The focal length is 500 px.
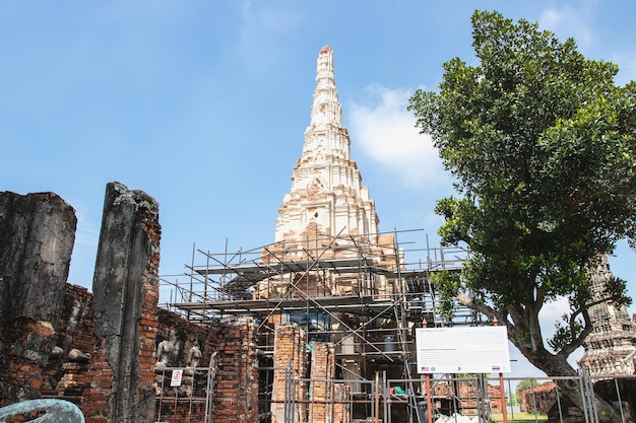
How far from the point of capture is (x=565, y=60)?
12.0 meters

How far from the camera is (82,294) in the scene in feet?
29.8

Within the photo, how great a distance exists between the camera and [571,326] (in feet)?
36.7

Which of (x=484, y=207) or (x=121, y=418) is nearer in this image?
(x=121, y=418)

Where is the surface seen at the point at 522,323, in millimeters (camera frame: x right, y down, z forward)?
(4641, 2533, 11406)

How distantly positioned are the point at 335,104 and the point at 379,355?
1756 centimetres

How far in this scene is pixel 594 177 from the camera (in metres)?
10.2

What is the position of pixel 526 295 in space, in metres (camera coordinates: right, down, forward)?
(4.66, 1.88, 11.23)

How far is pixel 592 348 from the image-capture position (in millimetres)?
23219

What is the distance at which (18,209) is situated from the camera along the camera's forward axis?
489 cm

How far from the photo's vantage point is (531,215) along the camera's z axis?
1130 cm

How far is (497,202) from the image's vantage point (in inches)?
435

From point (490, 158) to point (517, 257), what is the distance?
2286 mm

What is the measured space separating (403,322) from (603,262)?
1088 centimetres

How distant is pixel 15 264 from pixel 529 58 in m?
11.3

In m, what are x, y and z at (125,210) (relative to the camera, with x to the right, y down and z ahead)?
(-2.38, -0.01, 6.22)

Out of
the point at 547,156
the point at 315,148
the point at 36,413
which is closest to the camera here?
the point at 36,413

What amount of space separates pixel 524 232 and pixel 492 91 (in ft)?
11.3

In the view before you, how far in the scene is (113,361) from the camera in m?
5.66

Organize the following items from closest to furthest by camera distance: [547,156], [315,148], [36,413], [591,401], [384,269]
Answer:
[36,413], [591,401], [547,156], [384,269], [315,148]

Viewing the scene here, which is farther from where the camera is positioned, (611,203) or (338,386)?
(338,386)

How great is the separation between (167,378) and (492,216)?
8.45m

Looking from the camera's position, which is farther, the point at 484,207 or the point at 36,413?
the point at 484,207
